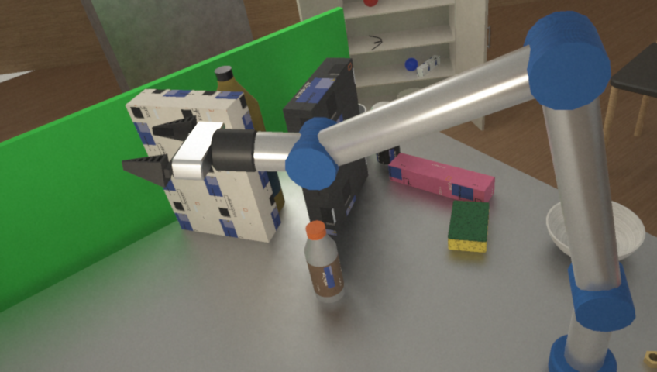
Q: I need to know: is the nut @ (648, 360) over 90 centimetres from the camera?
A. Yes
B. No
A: B. No
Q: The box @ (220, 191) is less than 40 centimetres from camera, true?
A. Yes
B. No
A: B. No
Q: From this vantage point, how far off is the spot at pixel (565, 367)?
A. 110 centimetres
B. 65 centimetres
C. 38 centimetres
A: B. 65 centimetres
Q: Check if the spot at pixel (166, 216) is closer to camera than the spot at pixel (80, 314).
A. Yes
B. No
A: B. No
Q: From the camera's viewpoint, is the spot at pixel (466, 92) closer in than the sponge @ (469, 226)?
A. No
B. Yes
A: B. Yes
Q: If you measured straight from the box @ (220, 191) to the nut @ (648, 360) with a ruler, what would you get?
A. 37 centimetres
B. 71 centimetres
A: B. 71 centimetres
